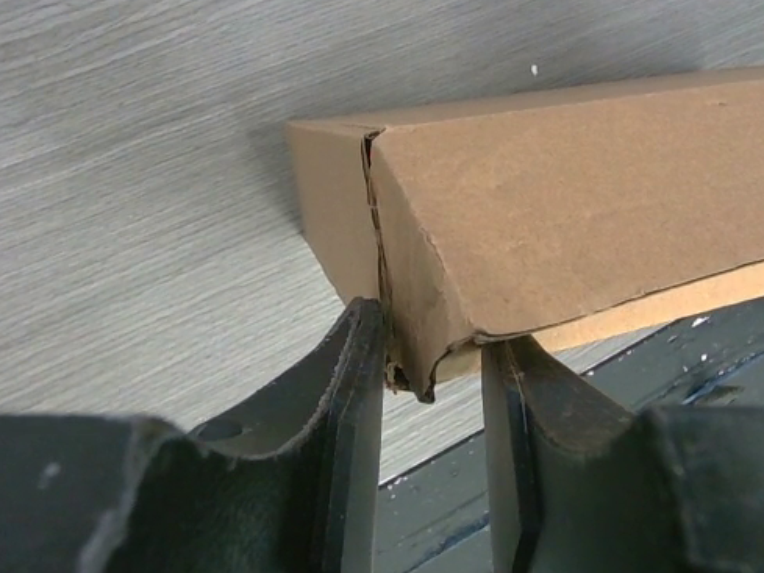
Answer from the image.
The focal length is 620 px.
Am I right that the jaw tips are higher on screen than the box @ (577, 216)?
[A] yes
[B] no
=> B
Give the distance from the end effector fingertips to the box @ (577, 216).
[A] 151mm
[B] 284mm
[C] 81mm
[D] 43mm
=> D
